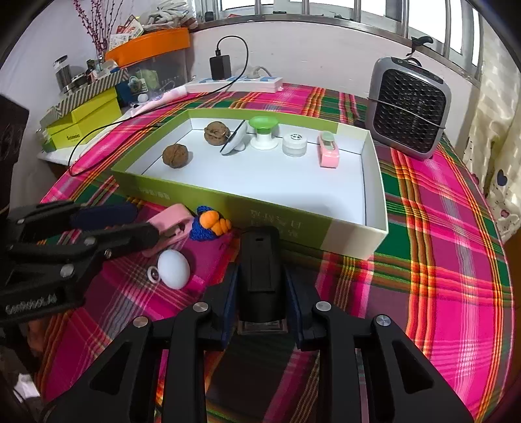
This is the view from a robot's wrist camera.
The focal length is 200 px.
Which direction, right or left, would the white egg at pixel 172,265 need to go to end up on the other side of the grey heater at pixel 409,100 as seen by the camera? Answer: right
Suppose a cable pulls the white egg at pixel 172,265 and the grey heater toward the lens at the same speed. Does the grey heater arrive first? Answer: no
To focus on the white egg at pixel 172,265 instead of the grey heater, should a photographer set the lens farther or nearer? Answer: nearer
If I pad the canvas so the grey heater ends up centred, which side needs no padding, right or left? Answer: left
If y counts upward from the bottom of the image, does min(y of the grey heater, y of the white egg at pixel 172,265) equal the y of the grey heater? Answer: no
